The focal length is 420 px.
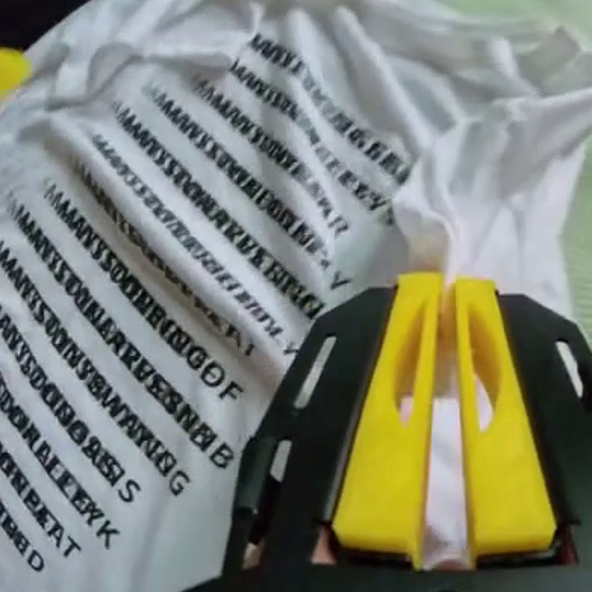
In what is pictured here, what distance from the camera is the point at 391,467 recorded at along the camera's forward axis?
0.228 ft

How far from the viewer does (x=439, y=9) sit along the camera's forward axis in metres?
0.265

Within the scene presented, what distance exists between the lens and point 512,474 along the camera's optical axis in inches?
2.40

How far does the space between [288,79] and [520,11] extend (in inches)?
8.61

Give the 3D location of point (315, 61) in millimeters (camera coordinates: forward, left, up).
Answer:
(264, -4, 154)

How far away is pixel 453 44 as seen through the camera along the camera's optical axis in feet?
0.816

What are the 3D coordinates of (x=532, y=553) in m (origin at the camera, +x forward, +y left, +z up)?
(0.052, -0.033, -0.041)

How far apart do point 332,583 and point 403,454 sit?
0.090 feet

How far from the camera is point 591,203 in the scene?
216 millimetres

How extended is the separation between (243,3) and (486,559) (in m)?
0.356

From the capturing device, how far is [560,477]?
2.24 inches

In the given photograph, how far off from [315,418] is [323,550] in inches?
1.02

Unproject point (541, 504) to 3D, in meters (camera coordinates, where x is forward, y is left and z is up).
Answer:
(0.055, -0.037, -0.035)

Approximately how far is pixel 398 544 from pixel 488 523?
0.048 feet

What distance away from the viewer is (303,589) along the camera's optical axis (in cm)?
5.1

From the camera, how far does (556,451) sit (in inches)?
2.38

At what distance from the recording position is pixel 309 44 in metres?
0.266
